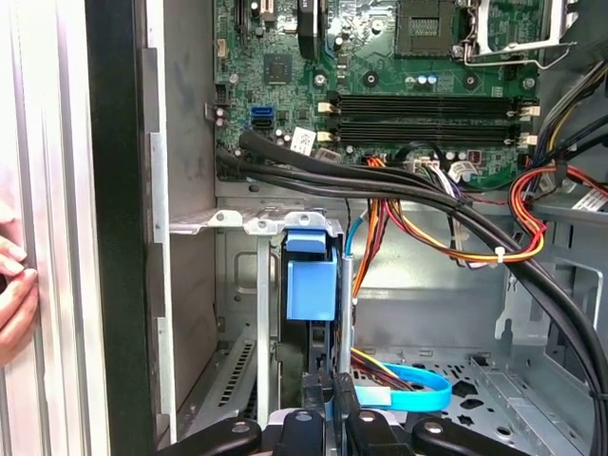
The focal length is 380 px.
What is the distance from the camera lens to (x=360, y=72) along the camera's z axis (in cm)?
28.7

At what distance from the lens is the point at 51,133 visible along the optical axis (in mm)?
322

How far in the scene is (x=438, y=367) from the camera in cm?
31.7

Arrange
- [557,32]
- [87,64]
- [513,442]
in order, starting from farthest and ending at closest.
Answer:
1. [557,32]
2. [513,442]
3. [87,64]

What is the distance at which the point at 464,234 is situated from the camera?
25.2 centimetres

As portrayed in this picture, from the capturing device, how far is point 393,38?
0.282 m

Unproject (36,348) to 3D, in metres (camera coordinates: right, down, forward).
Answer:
(-0.251, 0.109, 0.349)

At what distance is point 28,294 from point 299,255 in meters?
0.296

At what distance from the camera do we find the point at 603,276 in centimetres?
21.4

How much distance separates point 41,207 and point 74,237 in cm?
3.9

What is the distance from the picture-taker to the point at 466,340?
33.0 centimetres

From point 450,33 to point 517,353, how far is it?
0.847 ft

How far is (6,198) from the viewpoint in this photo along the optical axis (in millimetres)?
332

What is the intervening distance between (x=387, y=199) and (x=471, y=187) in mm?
92

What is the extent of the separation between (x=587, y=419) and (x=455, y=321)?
0.375 feet

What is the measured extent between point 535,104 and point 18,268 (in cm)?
44.3

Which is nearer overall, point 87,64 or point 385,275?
point 87,64

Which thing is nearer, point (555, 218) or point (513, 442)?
point (513, 442)

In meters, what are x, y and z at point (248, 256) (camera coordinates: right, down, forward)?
(-0.048, 0.022, 0.325)

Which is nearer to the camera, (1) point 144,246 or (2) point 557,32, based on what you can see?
(1) point 144,246

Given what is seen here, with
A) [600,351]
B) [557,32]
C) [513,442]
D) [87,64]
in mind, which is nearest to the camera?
[87,64]

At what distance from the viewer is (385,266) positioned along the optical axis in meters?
0.325

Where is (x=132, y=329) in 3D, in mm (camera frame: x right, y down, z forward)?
(-71, 40, 155)
